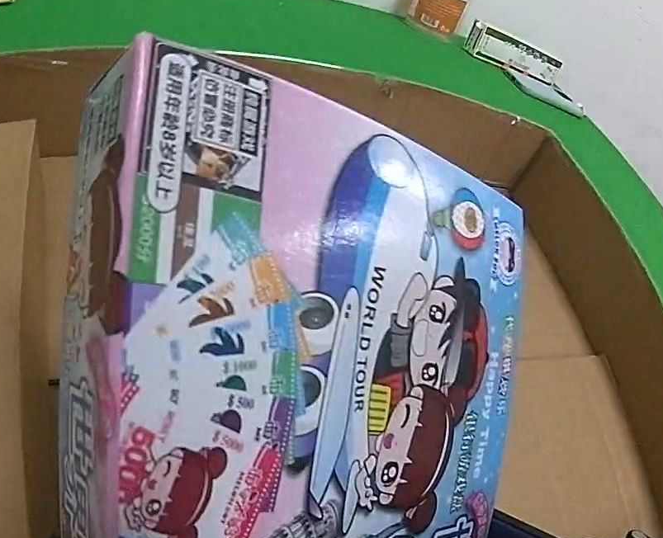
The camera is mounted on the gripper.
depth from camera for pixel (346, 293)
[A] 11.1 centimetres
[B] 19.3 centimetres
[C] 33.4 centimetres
A
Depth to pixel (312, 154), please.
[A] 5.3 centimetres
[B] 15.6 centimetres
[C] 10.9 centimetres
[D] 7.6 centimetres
C
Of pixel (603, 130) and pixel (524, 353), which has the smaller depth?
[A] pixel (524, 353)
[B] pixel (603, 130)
A
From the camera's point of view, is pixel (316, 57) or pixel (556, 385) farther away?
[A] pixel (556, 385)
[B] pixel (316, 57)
B
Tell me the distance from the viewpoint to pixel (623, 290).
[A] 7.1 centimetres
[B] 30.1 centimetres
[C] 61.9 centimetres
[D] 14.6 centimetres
B
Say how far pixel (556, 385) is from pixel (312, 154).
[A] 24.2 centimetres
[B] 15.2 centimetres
A
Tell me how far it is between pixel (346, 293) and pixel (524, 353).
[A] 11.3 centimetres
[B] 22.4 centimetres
B
